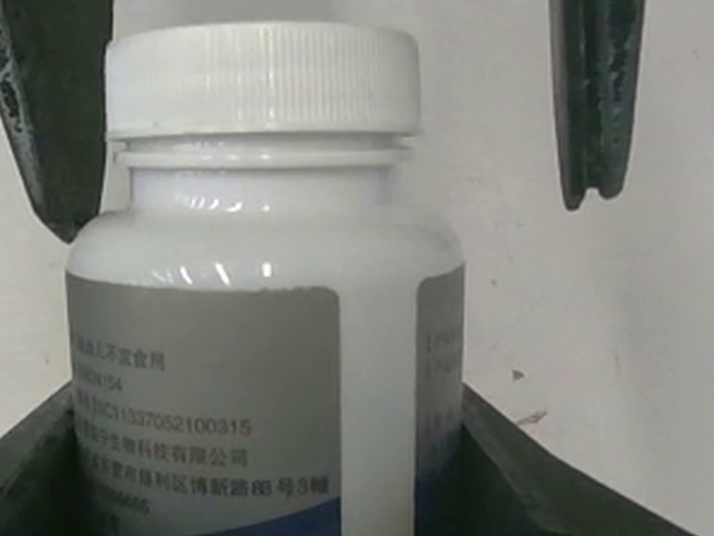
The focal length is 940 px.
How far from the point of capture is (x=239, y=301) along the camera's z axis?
98 mm

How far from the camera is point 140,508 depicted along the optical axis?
0.339ft

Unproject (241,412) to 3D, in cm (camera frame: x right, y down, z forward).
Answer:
(-1.2, 1.5, 9.9)

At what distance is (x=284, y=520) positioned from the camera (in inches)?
3.96

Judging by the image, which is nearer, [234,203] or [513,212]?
[234,203]

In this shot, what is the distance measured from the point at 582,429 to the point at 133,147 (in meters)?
0.248

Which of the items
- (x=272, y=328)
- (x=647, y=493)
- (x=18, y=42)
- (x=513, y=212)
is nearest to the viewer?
(x=272, y=328)

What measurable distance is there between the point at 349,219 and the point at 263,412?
0.023m

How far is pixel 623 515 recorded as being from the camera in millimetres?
94

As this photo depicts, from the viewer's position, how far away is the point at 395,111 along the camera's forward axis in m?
0.108

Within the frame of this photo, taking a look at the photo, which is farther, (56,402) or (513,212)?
(513,212)

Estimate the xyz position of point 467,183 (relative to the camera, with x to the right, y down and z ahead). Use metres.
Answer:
(0.041, -0.032, 0.361)

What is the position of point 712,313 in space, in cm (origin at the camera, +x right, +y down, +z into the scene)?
(12.8, 1.7, 34.7)

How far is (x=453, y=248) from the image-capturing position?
115 mm

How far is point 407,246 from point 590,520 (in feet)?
0.114

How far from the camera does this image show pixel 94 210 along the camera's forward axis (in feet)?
0.463

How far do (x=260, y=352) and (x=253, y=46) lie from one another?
0.032m

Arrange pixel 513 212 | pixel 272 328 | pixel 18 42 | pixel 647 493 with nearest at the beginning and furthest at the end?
pixel 272 328
pixel 18 42
pixel 647 493
pixel 513 212

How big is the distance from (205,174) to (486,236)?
25.6cm

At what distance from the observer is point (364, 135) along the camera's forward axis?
10.6cm

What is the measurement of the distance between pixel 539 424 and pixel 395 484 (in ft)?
0.739

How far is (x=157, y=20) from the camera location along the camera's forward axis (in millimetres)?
379
